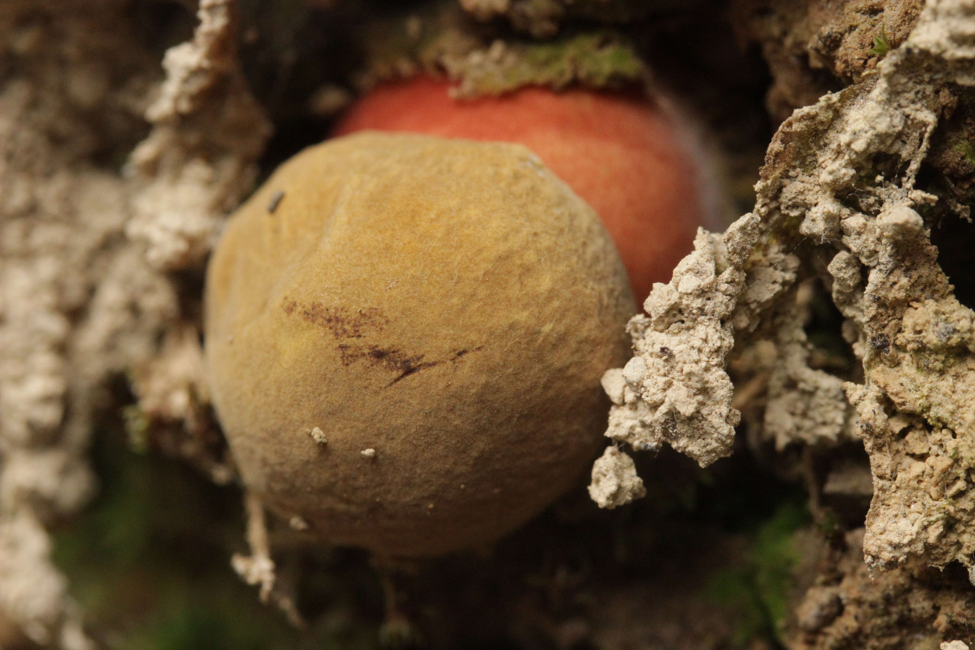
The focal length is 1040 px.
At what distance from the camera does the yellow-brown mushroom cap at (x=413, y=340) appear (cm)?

Approximately 8.9 cm.

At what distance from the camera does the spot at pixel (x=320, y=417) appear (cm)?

Approximately 9.1 cm.

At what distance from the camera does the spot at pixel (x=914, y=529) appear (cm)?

Approximately 8.5 cm.

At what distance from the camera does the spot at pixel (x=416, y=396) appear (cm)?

Approximately 9.0 cm.

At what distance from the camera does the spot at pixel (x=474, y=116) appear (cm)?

Approximately 10.9 cm.

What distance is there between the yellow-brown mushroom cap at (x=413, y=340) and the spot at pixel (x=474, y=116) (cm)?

Approximately 3.1 cm.

